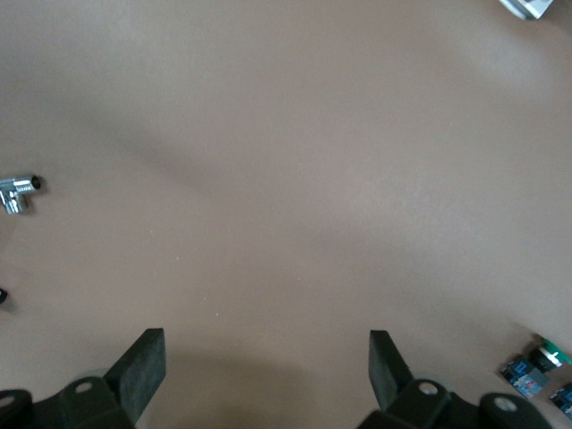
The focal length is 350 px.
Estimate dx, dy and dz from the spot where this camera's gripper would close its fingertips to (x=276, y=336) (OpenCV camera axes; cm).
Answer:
(-0.5, 8.7, 27.2)

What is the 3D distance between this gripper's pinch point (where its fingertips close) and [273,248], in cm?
24.7

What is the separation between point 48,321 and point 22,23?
1.055ft

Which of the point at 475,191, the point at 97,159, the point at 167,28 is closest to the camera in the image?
the point at 167,28

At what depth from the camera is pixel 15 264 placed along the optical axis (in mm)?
390

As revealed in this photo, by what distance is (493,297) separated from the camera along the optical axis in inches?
17.69

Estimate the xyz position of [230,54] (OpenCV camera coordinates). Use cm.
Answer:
(-6.1, -17.0, 35.9)

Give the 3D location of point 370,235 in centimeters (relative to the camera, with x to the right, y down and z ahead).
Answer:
(9.8, 2.1, 41.6)

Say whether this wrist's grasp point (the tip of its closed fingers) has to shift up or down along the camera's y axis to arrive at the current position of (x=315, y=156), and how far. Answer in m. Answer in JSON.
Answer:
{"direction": "up", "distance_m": 0.131}

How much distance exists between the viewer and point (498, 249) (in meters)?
0.435

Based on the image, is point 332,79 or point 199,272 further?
point 199,272

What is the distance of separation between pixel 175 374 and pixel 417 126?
1.384ft

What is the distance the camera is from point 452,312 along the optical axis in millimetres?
450

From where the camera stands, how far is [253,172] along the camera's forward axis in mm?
388

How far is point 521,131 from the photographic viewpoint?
403mm

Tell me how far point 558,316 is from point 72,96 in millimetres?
652

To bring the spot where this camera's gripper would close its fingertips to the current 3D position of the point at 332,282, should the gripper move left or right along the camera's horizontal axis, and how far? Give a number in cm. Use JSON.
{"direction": "right", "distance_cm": 6.5}

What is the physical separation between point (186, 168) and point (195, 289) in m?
0.143

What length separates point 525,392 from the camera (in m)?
0.463

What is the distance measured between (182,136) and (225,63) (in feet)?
0.290

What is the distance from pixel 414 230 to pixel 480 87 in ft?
0.582

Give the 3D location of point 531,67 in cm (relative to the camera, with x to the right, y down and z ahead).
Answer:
(27.4, -17.0, 38.7)

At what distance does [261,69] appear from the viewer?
36.5cm

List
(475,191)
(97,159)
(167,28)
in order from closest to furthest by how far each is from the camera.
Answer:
(167,28) → (97,159) → (475,191)

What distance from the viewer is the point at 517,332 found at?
1.525 feet

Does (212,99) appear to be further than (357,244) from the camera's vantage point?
No
